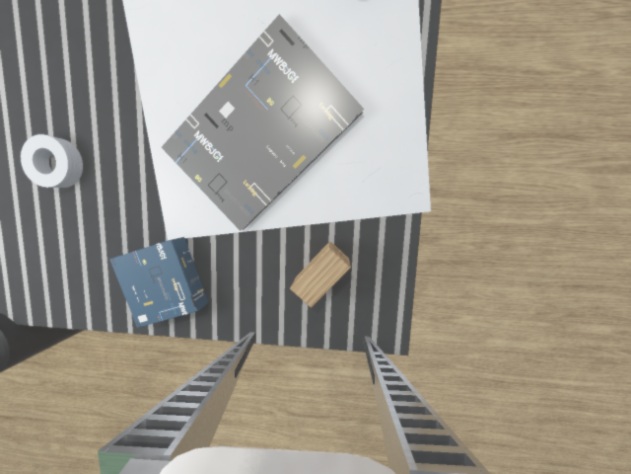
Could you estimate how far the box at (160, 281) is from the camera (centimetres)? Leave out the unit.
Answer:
32
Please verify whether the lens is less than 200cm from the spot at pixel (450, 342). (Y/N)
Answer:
Y
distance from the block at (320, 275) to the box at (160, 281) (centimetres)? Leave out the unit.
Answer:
20
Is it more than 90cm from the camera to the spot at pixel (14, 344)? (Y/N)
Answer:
N
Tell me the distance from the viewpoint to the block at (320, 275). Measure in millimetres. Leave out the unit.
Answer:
279
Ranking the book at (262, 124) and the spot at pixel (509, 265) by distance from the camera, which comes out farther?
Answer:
spot at pixel (509, 265)
